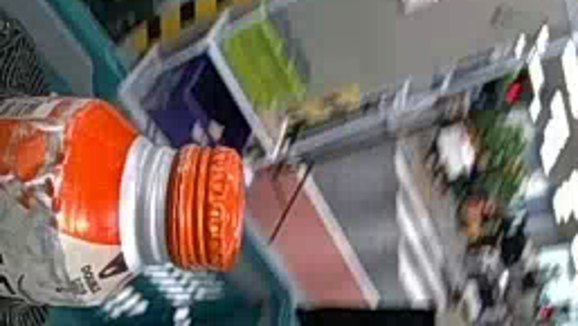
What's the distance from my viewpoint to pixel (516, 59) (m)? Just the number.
1.75
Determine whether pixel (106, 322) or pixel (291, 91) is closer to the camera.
pixel (106, 322)
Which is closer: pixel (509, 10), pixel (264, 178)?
pixel (509, 10)
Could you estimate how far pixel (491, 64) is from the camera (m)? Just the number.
1.84
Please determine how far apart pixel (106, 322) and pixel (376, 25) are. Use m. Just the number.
1.75
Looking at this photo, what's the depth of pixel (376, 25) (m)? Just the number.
2.03
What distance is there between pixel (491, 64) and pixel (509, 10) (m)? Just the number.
0.22
